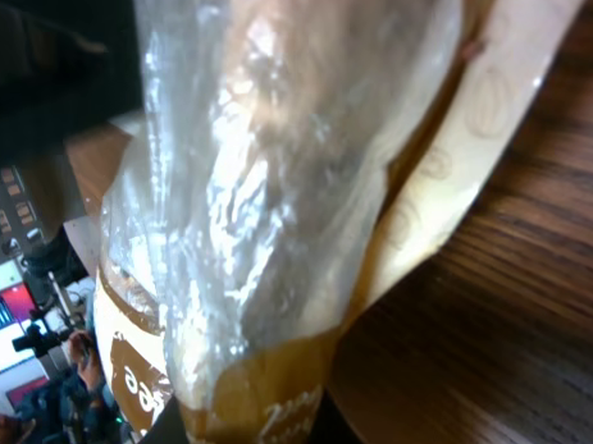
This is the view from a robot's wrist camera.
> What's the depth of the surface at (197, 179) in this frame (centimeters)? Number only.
6.6
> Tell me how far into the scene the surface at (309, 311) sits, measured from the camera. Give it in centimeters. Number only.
6.7
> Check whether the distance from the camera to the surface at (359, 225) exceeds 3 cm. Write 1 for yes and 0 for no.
1
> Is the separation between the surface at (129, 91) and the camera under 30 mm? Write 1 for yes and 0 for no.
0
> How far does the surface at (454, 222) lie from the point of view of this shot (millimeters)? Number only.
66
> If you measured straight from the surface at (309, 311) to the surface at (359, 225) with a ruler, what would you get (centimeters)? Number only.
1.6
